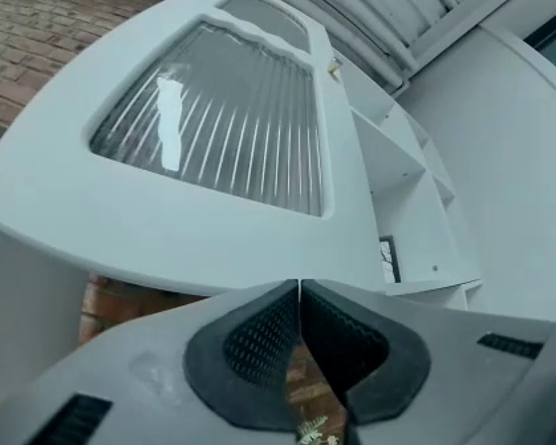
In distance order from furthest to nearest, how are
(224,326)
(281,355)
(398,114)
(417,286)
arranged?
(398,114) > (417,286) > (281,355) > (224,326)

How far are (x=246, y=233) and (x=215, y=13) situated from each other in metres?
0.291

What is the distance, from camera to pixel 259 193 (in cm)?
14.5

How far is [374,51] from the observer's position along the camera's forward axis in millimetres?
851

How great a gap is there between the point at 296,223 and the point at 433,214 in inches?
19.85

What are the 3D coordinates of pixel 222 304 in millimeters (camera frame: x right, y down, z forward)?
(-24, 36, 86)

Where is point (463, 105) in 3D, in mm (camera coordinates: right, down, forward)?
(1134, -658, 784)

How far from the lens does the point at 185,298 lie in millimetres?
369

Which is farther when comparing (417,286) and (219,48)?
(417,286)

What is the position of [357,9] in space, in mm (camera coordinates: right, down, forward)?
(403, -1078, 622)

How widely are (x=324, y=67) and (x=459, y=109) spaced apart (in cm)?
124.8

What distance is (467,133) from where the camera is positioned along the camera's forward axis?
2.557 feet

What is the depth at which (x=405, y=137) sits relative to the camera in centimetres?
55.1

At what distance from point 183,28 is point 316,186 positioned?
226 millimetres

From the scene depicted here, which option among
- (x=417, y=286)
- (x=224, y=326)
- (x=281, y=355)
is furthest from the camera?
(x=417, y=286)

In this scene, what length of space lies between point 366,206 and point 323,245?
0.067 meters

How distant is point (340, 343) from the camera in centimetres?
8.1

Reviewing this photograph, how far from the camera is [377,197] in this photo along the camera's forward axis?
2.004 feet

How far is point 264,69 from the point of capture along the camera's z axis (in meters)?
0.192

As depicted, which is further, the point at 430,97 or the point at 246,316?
the point at 430,97

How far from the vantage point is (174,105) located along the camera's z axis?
133 mm

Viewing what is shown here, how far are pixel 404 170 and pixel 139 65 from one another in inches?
23.59

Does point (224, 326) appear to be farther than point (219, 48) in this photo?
No
